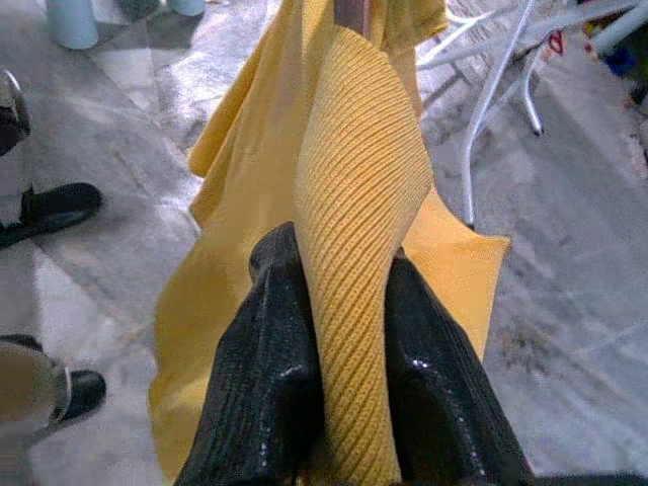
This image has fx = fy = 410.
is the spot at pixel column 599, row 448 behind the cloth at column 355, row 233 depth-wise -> Yep
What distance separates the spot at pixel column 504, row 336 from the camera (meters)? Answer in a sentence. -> Seen from the camera, the spot at pixel column 504, row 336 lies at a depth of 1.039 meters.
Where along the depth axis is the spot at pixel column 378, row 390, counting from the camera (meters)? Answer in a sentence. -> The spot at pixel column 378, row 390 is at a depth of 0.057 meters.
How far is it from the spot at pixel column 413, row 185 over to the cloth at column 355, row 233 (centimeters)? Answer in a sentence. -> The real-world distance between the spot at pixel column 413, row 185 and the cloth at column 355, row 233 is approximately 1.8 centimeters.
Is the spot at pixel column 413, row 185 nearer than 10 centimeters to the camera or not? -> Yep
